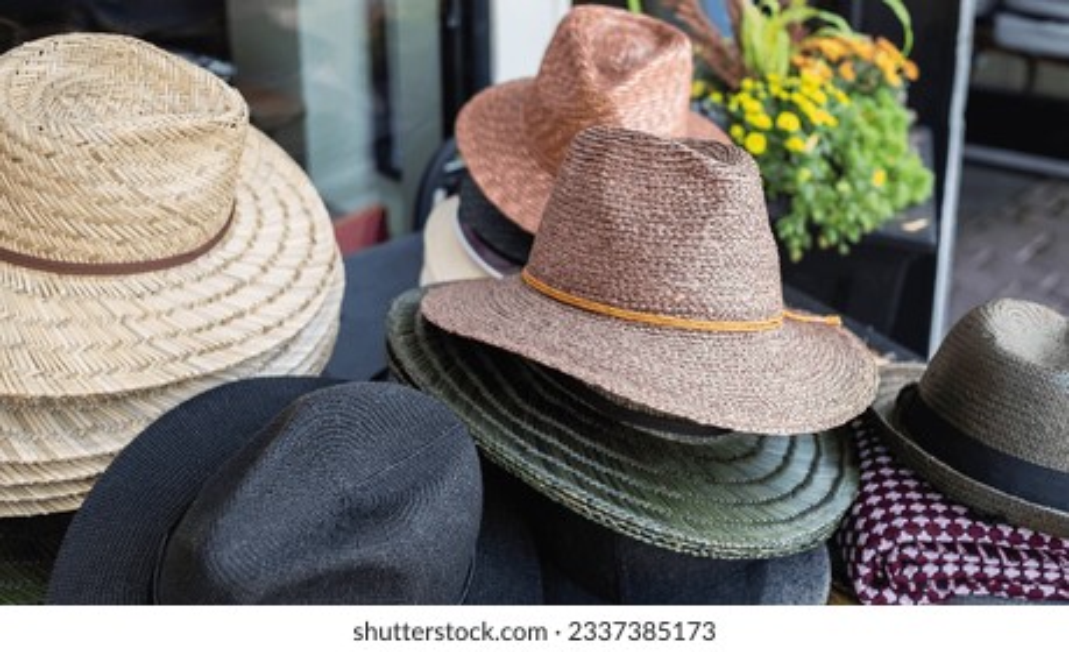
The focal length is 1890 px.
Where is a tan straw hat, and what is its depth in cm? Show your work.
Location: (664, 294)
Edge pixels: (539, 234), (874, 387)
Size in pixels = √((874 - 539)² + (387 - 234)²) = 368 px
True size ≈ 29.0 cm
Distance from the camera = focal length · true size / size in pixels = 1890 · 29.0 / 368 = 148.9 cm
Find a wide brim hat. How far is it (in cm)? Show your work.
Location: (215, 448)
Edge pixels: (89, 499), (508, 508)
Size in pixels = √((508 - 89)² + (508 - 499)²) = 419 px
True size ≈ 30.5 cm
Distance from the camera = focal length · true size / size in pixels = 1890 · 30.5 / 419 = 137.6 cm
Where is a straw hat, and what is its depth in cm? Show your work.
Location: (629, 452)
Edge pixels: (387, 350), (834, 527)
Size in pixels = √((834 - 387)² + (527 - 350)²) = 481 px
True size ≈ 38.3 cm
Distance from the camera = focal length · true size / size in pixels = 1890 · 38.3 / 481 = 150.5 cm
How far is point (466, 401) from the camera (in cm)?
149.2
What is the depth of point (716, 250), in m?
1.48
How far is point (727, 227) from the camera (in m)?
1.48
